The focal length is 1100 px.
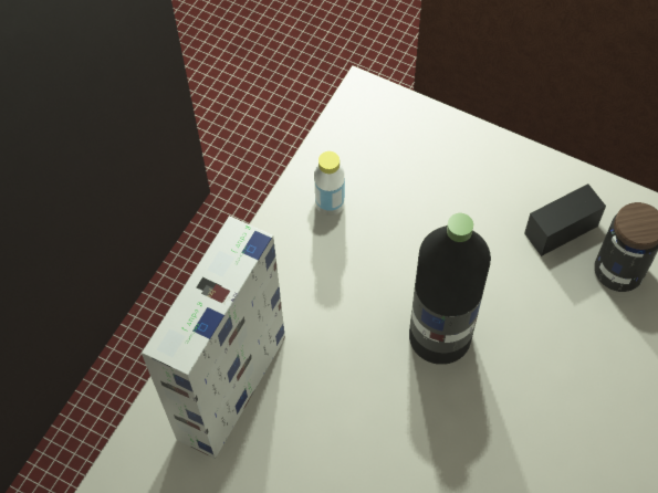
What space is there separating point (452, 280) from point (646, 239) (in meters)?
0.313

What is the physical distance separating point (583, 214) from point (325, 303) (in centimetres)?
38.8

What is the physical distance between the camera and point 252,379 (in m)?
1.472

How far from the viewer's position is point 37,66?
5.278ft

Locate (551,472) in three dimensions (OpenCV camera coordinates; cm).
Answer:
(29.3, 29.8, 144.5)

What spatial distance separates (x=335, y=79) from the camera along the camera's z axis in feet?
8.510

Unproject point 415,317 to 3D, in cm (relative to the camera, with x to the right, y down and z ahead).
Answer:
(11.4, 9.4, 145.4)

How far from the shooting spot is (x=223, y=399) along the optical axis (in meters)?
1.381

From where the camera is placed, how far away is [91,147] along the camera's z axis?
1860 millimetres

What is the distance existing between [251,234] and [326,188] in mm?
303

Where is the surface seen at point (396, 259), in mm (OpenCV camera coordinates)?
(98, 18, 1602)

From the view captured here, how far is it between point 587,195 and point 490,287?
0.638 ft

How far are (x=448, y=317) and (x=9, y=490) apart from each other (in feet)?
3.693

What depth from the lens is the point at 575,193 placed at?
1.584 metres

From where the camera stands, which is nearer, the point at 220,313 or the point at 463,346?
the point at 220,313

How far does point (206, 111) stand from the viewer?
2553 mm

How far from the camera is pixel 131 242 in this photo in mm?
2170

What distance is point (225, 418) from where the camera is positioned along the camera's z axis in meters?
1.422

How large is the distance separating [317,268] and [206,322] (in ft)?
1.258
